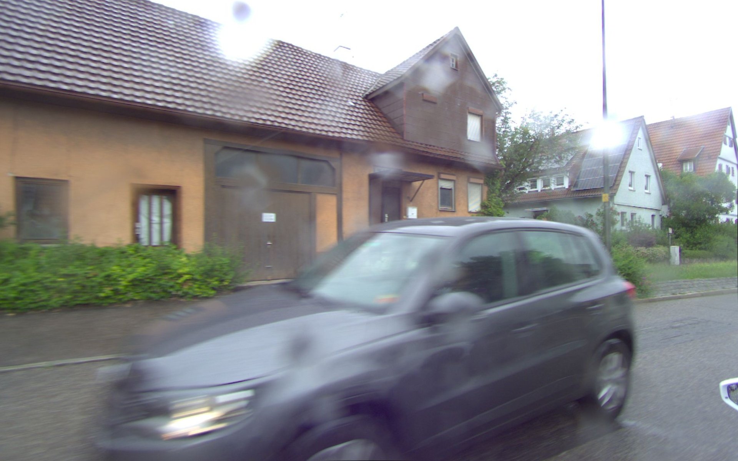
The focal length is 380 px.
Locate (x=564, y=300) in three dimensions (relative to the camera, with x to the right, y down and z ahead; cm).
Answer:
(141, 47, 277)

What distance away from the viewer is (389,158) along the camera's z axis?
41.1ft

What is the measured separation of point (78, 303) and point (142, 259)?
1315 millimetres

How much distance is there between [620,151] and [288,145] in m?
21.1

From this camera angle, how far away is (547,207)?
23708 millimetres

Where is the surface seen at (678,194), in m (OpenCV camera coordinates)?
(19.79, -2.39, 24.42)

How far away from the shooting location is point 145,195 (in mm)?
8708

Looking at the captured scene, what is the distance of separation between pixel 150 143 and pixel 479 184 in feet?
37.5

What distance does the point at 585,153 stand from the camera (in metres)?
24.3

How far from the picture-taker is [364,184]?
468 inches

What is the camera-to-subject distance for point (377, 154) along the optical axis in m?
12.2

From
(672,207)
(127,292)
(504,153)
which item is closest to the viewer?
(127,292)

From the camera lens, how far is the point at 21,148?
733 cm

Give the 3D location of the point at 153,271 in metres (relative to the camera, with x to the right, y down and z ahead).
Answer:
(-4.21, 0.72, 7.31)

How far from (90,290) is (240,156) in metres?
4.60

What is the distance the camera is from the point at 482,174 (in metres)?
15.2

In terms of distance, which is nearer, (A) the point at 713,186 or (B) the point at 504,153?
(B) the point at 504,153

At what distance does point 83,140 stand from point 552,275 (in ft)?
30.1

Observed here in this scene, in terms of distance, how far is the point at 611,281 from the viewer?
334 cm

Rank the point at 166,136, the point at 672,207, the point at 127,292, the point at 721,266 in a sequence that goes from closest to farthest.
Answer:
the point at 127,292, the point at 166,136, the point at 721,266, the point at 672,207

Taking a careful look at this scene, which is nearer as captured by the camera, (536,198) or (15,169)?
(15,169)

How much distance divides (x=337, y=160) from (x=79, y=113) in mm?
6145
